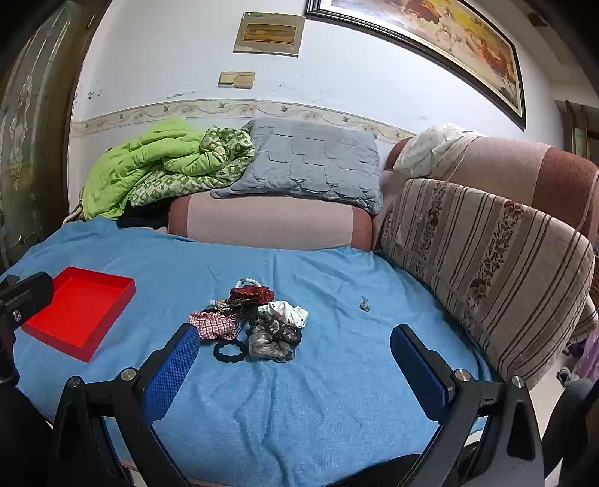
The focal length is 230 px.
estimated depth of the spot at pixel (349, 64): 0.830m
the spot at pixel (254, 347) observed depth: 0.329m
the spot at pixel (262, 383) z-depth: 0.299m
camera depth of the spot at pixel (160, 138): 0.739m
